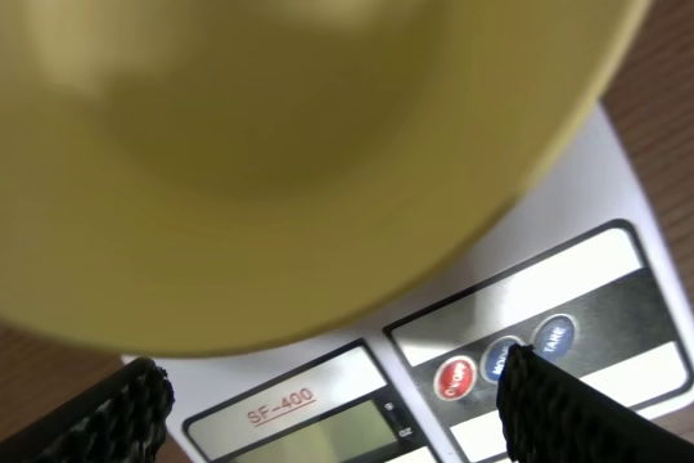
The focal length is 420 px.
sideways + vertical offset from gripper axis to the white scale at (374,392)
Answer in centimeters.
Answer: right by 1.3 centimeters, down by 2.3 centimeters
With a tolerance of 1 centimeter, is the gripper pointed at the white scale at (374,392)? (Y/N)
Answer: N
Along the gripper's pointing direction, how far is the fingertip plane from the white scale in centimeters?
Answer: 1.8 centimeters
